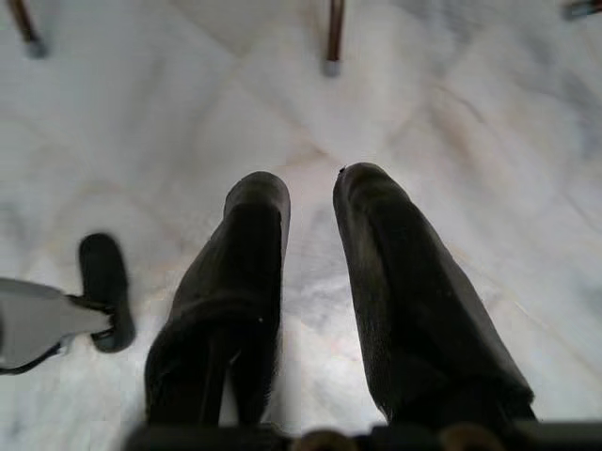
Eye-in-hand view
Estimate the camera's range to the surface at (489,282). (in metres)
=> 0.673 m.
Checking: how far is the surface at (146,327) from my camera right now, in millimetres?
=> 631 mm.
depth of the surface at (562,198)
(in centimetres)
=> 67.7 cm.
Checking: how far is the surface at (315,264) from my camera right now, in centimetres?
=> 64.8 cm.
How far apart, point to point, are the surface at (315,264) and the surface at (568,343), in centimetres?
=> 47.9 cm.
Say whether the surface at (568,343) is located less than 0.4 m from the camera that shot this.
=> Nope.
